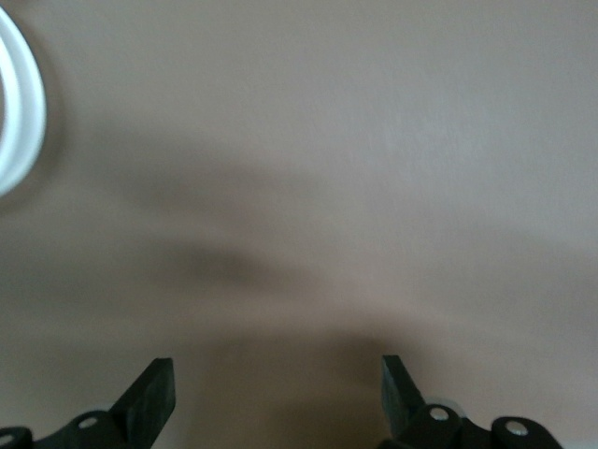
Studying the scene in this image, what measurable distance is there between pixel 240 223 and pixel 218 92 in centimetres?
9.1

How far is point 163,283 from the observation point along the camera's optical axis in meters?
0.274

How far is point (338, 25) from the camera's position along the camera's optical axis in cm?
23.6

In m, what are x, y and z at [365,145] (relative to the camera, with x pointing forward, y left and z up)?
(0.254, -0.045, 0.058)

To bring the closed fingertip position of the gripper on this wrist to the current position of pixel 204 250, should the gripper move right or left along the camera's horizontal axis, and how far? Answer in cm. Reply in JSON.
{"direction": "left", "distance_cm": 6.2}

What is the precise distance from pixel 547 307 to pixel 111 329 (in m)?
0.345

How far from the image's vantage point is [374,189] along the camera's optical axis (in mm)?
261

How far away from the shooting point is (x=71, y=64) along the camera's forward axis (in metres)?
0.236

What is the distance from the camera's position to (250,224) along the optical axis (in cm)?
26.5

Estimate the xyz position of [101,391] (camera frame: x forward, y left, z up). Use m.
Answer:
(0.294, 0.164, -0.133)

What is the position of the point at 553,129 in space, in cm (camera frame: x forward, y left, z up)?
(25.5, -17.9, 7.0)

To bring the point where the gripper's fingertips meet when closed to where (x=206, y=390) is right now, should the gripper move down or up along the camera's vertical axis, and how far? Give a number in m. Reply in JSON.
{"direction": "down", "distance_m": 0.071}

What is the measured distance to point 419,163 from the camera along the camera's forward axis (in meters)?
0.258

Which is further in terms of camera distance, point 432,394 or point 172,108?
point 432,394

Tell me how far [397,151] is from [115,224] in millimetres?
210

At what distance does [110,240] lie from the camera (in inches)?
10.42

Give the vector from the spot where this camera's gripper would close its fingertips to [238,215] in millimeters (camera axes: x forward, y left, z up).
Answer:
(99, 36, 72)

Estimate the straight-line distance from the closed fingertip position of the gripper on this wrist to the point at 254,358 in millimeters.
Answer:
136

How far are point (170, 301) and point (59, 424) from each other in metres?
0.149

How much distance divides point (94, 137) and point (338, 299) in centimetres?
21.0

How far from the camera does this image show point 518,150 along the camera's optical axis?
25.8 centimetres

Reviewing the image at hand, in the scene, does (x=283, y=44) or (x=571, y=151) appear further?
(x=571, y=151)

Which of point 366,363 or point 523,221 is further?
point 366,363

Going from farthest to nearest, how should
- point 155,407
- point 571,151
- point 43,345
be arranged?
point 43,345 > point 571,151 > point 155,407

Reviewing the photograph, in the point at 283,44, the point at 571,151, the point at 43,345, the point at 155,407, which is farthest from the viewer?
the point at 43,345

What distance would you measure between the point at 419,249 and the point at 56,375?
11.98 inches

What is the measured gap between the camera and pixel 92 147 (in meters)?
0.249
